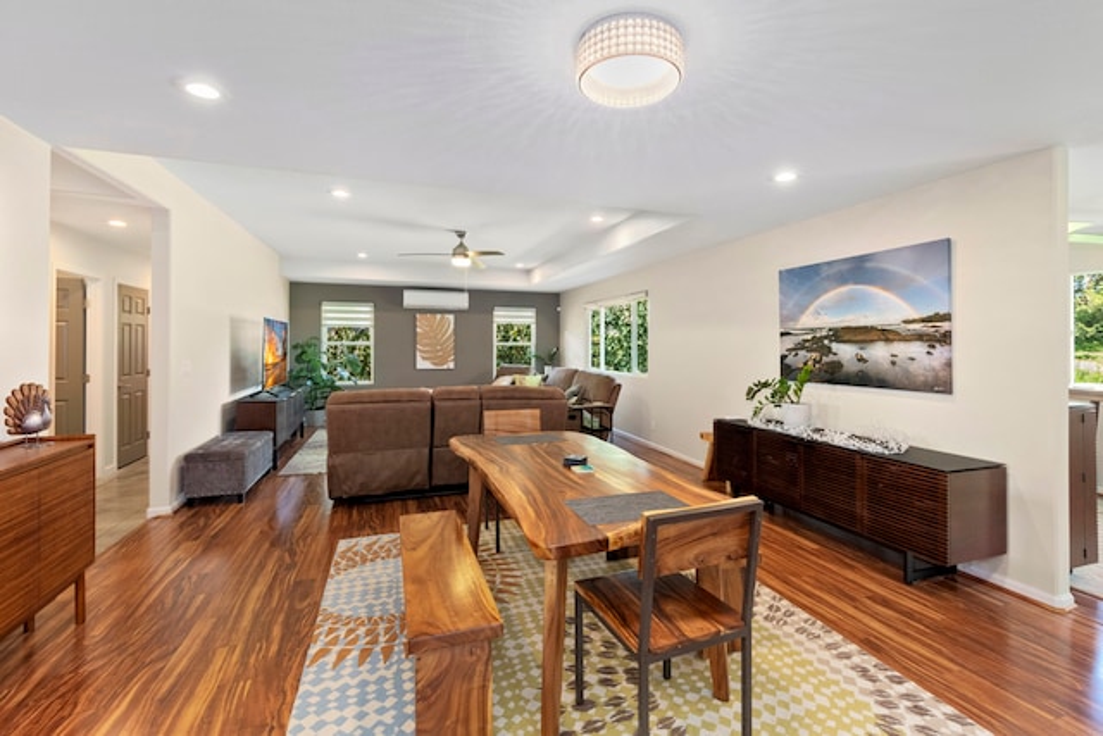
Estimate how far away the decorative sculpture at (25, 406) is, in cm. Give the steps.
Endpoints: (28, 382), (28, 437)
True size ≈ 23.6 cm
Apparent size = 437 − 382 = 55 px
Focal length ≈ 500 px
Distance = focal length × true size / apparent size = 500 × 23.6 / 55 = 214.5 cm
